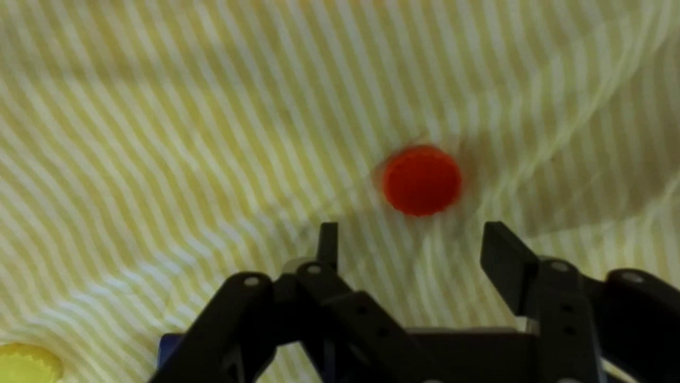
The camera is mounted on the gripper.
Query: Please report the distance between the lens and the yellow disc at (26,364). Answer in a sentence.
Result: The range from the camera to the yellow disc at (26,364) is 184 millimeters.
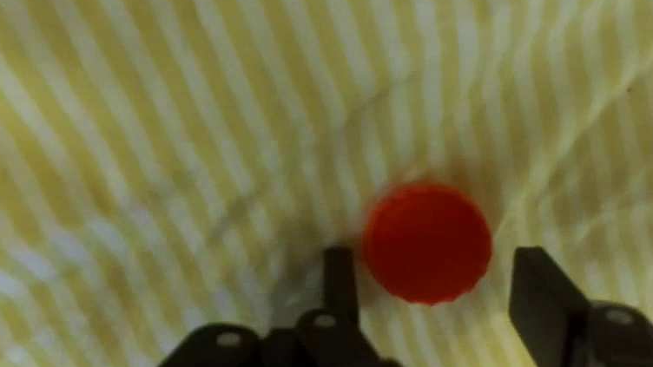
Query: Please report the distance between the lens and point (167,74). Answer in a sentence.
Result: The range from the camera to point (167,74) is 129 millimeters.
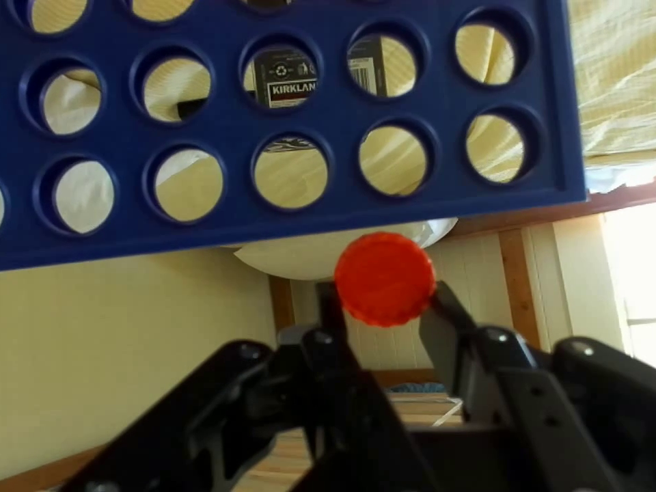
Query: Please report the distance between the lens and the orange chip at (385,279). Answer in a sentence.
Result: The range from the camera to the orange chip at (385,279) is 157 millimeters.
